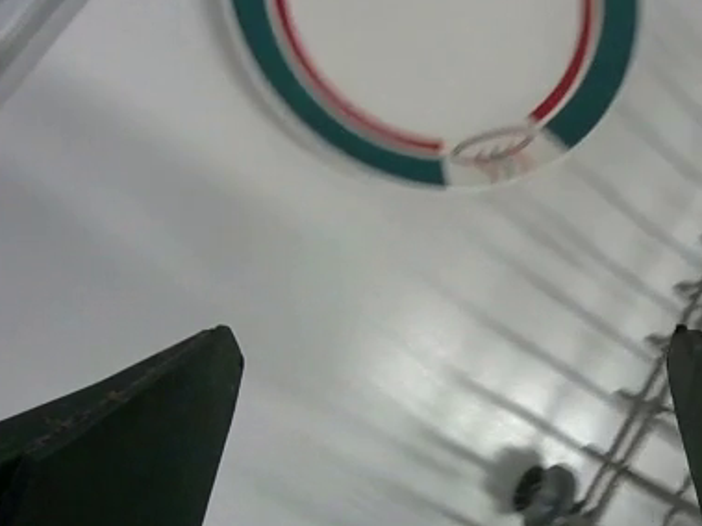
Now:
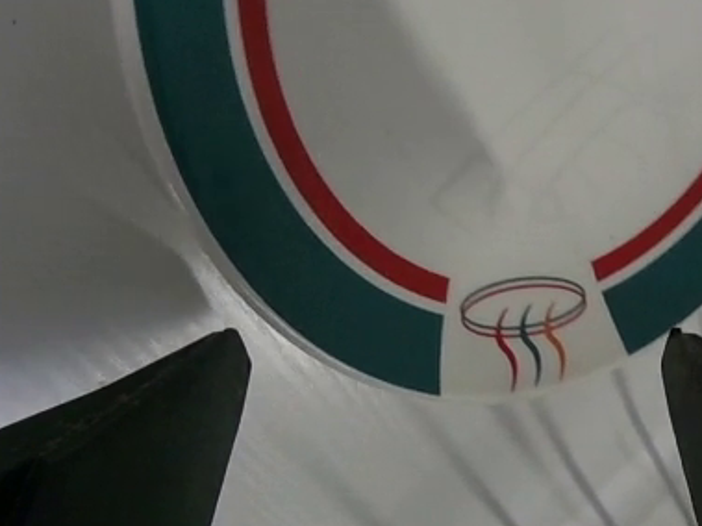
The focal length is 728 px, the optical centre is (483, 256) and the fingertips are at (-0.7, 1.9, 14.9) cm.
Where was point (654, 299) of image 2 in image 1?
[575, 120]
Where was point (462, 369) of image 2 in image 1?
[457, 178]
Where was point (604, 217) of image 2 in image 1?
[527, 92]
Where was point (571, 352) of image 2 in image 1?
[527, 159]
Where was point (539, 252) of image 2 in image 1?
[494, 118]
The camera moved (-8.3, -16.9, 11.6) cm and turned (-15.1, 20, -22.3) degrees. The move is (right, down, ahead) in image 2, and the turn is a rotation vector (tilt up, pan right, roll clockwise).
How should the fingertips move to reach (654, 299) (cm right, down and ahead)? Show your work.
Same point in image 1: (575, 120)
Lens distortion: small
With the camera's turn undone = (575, 120) rotated by (15.1, -20, 22.3) degrees = (409, -92)
Shift in y = -92 - 299 = -391 px
Pixels from centre = -92 - 256 = -348 px
Depth = (focal length * move down - pixels from centre * move ahead) / shift = (728 * (-16.9) - (-348) * 11.6) / (-391) = (-12303.2 - (-4036.8)) / (-391) = -8266.4 / (-391) = 21.1 cm
Right of the camera = (x - centre x) * depth / focal length = (654 - 483) * 21.1 / 728 = 5.0 cm
Down from the camera = (y - centre y) * depth / focal length = (299 - 256) * 21.1 / 728 = 1.2 cm
Offset = (right, down, depth) - fingertips = (5.0, 1.2, 21.1) - (-0.7, 1.9, 14.9) = (5.7, -0.7, 6.2) cm
Is that point where the fingertips would close? no
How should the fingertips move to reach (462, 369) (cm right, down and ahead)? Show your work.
Same point in image 1: (457, 178)
Lens distortion: small
With the camera's turn undone = (457, 178) rotated by (15.1, -20, 22.3) degrees = (261, -95)
Shift in y = -95 - 369 = -464 px
Pixels from centre = -95 - 256 = -351 px
Depth = (focal length * move down - pixels from centre * move ahead) / shift = (728 * (-16.9) - (-351) * 11.6) / (-464) = (-12303.2 - (-4071.6)) / (-464) = -8231.6 / (-464) = 17.7 cm
Right of the camera = (x - centre x) * depth / focal length = (462 - 483) * 17.7 / 728 = -0.5 cm
Down from the camera = (y - centre y) * depth / focal length = (369 - 256) * 17.7 / 728 = 2.7 cm
Offset = (right, down, depth) - fingertips = (-0.5, 2.7, 17.7) - (-0.7, 1.9, 14.9) = (0.2, 0.8, 2.8) cm
Is that point where the fingertips would close? no
